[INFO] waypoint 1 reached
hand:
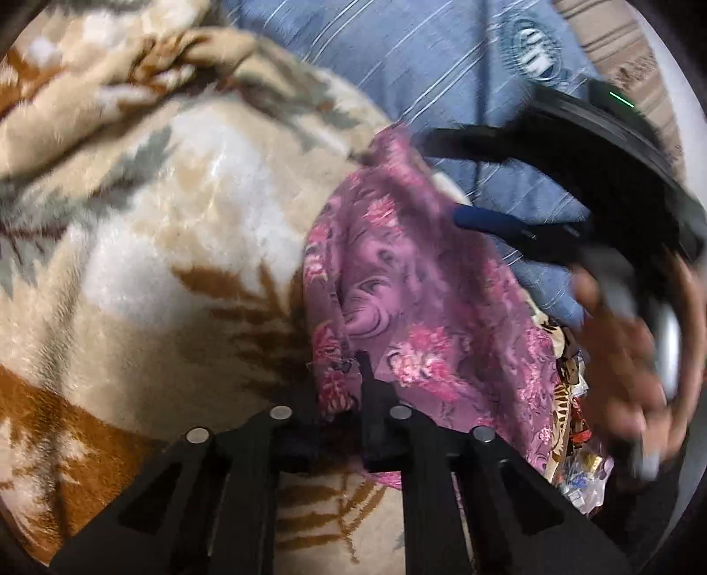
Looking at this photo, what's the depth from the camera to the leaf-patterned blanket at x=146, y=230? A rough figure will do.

Its depth is about 4 inches.

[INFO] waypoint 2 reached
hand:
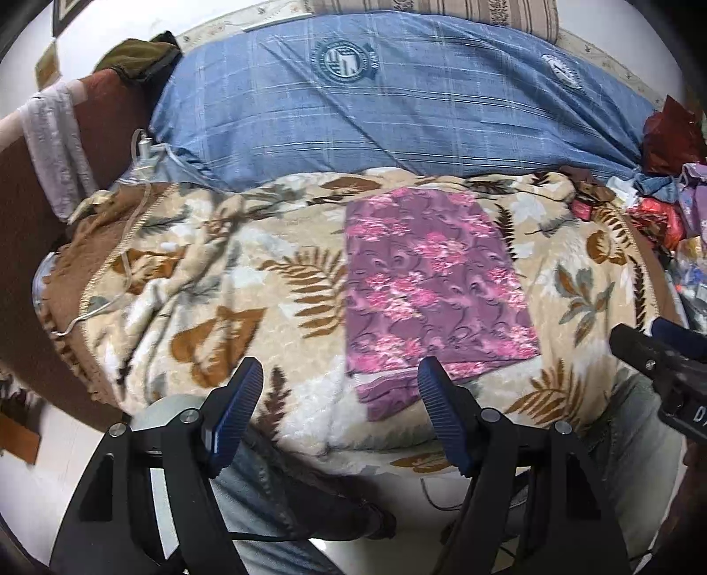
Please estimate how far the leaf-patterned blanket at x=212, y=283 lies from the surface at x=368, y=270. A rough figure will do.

~10 inches

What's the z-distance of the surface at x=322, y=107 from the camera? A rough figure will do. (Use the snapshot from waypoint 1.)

I'd say 8 inches.

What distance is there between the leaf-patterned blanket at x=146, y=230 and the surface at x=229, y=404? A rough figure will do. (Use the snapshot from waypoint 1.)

It's about 3 inches.

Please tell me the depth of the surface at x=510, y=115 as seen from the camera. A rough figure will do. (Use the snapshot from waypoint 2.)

Roughly 17 inches from the viewpoint.

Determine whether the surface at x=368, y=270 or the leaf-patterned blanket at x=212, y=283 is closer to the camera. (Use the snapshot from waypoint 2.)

The surface at x=368, y=270 is nearer.

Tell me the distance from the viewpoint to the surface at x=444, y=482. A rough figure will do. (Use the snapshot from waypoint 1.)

It's about 2 inches away.

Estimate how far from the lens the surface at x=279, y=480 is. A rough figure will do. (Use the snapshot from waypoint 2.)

Roughly 9 inches.

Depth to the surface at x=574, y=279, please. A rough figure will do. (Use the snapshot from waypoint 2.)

The depth is 12 inches.

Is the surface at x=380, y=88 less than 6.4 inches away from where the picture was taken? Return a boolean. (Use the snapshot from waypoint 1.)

False

